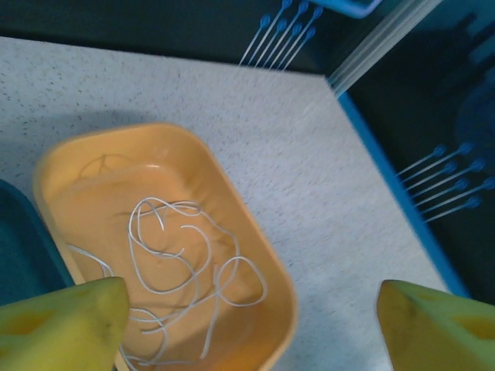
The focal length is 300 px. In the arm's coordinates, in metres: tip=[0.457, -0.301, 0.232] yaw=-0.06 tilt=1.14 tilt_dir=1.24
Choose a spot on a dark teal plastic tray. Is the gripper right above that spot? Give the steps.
Dark teal plastic tray: at (33, 270)
Going straight down, the gripper lands at: (119, 349)
Error right in the picture: about -0.080 m
Error up in the picture: about 0.052 m
Picture right, in the arm's axes = (cos(yaw), sin(yaw)) = (cos(-0.06), sin(-0.06)) = (0.998, -0.060)
Picture up, in the arm's axes = (-sin(yaw), cos(yaw)) = (0.060, 0.998)
Move = error right * picture right + error up * picture up = -0.080 * (0.998, -0.060) + 0.052 * (0.060, 0.998) = (-0.077, 0.057) m
New position = tip + move = (0.457, -0.301) + (-0.077, 0.057) = (0.380, -0.244) m
Distance to move = sqrt((-0.077)^2 + 0.057^2) = 0.096 m
Lined up (within 0.02 m)? 0.096 >= 0.02, so no
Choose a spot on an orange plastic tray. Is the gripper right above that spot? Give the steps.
Orange plastic tray: at (91, 178)
Going straight down, the gripper lands at: (119, 349)
Error right in the picture: about -0.064 m
Error up in the picture: about 0.145 m
Picture right, in the arm's axes = (cos(yaw), sin(yaw)) = (cos(-0.06), sin(-0.06)) = (0.998, -0.060)
Picture up, in the arm's axes = (-sin(yaw), cos(yaw)) = (0.060, 0.998)
Move = error right * picture right + error up * picture up = -0.064 * (0.998, -0.060) + 0.145 * (0.060, 0.998) = (-0.055, 0.149) m
New position = tip + move = (0.457, -0.301) + (-0.055, 0.149) = (0.402, -0.152) m
Distance to move = sqrt((-0.055)^2 + 0.149^2) = 0.159 m
Lined up (within 0.02 m)? 0.159 >= 0.02, so no
